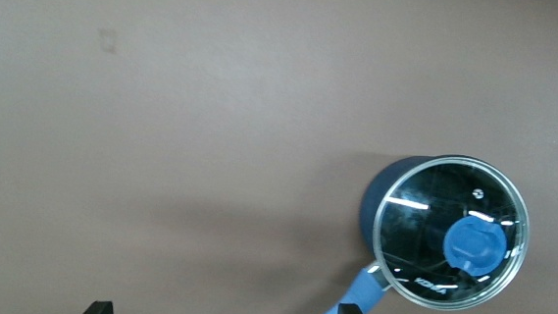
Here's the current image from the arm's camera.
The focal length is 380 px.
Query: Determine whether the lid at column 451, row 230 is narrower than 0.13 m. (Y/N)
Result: N
